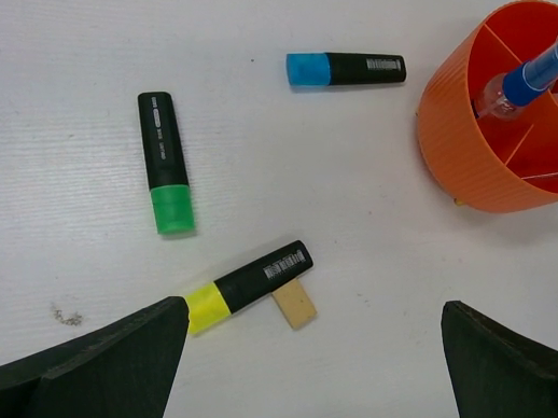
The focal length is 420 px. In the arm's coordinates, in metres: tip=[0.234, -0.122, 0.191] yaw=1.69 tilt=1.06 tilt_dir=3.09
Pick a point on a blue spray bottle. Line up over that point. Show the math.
Blue spray bottle: pixel (536, 71)
Spot straight below the gripper: (249, 315)
Gap right in the picture ≈ 0.143 m
Gap up in the picture ≈ 0.140 m
Picture right, in the arm's axes = (cos(yaw), sin(yaw)) = (cos(1.69), sin(1.69)) = (-0.119, 0.993)
Picture up, in the arm's axes = (-sin(yaw), cos(yaw)) = (-0.993, -0.119)
Move = gap right × picture right + gap up × picture up = 0.143 × (-0.119, 0.993) + 0.140 × (-0.993, -0.119) = (-0.156, 0.125) m
Goal = tip + move = (0.234, -0.122) + (-0.156, 0.125) = (0.078, 0.003) m
Length of the move = √((-0.156)² + 0.125²) = 0.200 m
Already lined up (within 0.02 m)? 0.200 ≥ 0.02, so no
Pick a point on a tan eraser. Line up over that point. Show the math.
Tan eraser: pixel (294, 304)
Spot straight below the gripper: (249, 315)
Gap right in the picture ≈ 0.031 m
Gap up in the picture ≈ 0.009 m
Picture right, in the arm's axes = (cos(yaw), sin(yaw)) = (cos(1.69), sin(1.69)) = (-0.119, 0.993)
Picture up, in the arm's axes = (-sin(yaw), cos(yaw)) = (-0.993, -0.119)
Move = gap right × picture right + gap up × picture up = 0.031 × (-0.119, 0.993) + 0.009 × (-0.993, -0.119) = (-0.013, 0.030) m
Goal = tip + move = (0.234, -0.122) + (-0.013, 0.030) = (0.221, -0.092) m
Length of the move = √((-0.013)² + 0.030²) = 0.033 m
Already lined up (within 0.02 m)? 0.033 ≥ 0.02, so no
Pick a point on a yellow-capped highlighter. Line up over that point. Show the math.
Yellow-capped highlighter: pixel (249, 286)
Spot straight below the gripper: (249, 315)
Gap right in the picture ≈ -0.002 m
Gap up in the picture ≈ 0.021 m
Picture right, in the arm's axes = (cos(yaw), sin(yaw)) = (cos(1.69), sin(1.69)) = (-0.119, 0.993)
Picture up, in the arm's axes = (-sin(yaw), cos(yaw)) = (-0.993, -0.119)
Move = gap right × picture right + gap up × picture up = -0.002 × (-0.119, 0.993) + 0.021 × (-0.993, -0.119) = (-0.021, -0.004) m
Goal = tip + move = (0.234, -0.122) + (-0.021, -0.004) = (0.213, -0.126) m
Length of the move = √((-0.021)² + (-0.004)²) = 0.021 m
Already lined up (within 0.02 m)? 0.021 ≥ 0.02, so no
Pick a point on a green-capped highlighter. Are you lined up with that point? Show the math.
Green-capped highlighter: pixel (163, 161)
Spot straight below the gripper: (249, 315)
Gap right in the picture ≈ -0.068 m
Gap up in the picture ≈ 0.108 m
Picture right, in the arm's axes = (cos(yaw), sin(yaw)) = (cos(1.69), sin(1.69)) = (-0.119, 0.993)
Picture up, in the arm's axes = (-sin(yaw), cos(yaw)) = (-0.993, -0.119)
Move = gap right × picture right + gap up × picture up = -0.068 × (-0.119, 0.993) + 0.108 × (-0.993, -0.119) = (-0.099, -0.080) m
Goal = tip + move = (0.234, -0.122) + (-0.099, -0.080) = (0.135, -0.202) m
Length of the move = √((-0.099)² + (-0.080)²) = 0.127 m
Lined up (within 0.02 m)? 0.127 ≥ 0.02, so no
